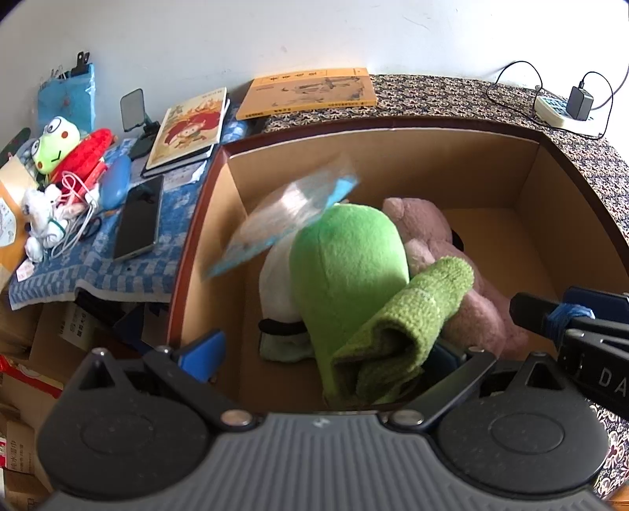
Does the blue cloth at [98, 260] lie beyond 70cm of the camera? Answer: No.
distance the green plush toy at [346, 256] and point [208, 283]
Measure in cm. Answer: Approx. 10.0cm.
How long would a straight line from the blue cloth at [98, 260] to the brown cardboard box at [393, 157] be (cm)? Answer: Approx. 40.6cm.
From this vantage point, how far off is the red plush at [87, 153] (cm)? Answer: Approx. 41.5cm.
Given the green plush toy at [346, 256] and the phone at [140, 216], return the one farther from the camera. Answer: The phone.
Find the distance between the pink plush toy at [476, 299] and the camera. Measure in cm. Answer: Approx. 15.7cm.
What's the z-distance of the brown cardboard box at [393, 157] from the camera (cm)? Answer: Approx. 25.3cm.
